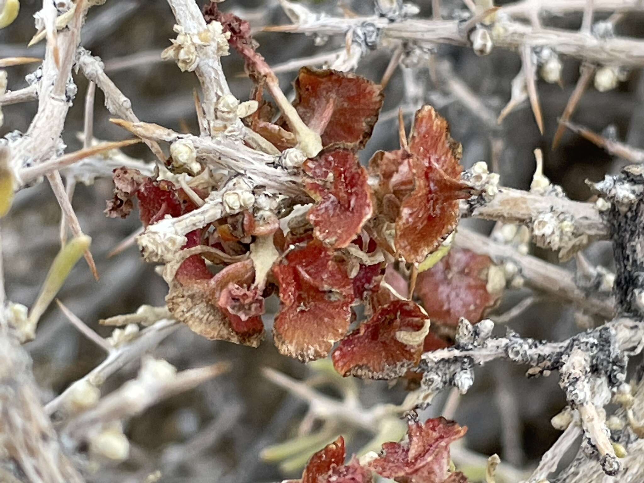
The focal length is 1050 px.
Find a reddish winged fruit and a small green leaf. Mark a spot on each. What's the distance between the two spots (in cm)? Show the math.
Reddish winged fruit: at (421, 186), depth ≈ 8.9 cm
Small green leaf: at (58, 275), depth ≈ 8.6 cm
Gap across the image ≈ 3.1 cm
Depth gap = 8.9 - 8.6 = 0.3 cm
Distance = √(gap across the image² + depth gap²) = √(3.1² + 0.3²) = 3.1 cm
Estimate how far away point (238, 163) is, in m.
0.094
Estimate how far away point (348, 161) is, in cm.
9.1
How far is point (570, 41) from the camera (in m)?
0.122
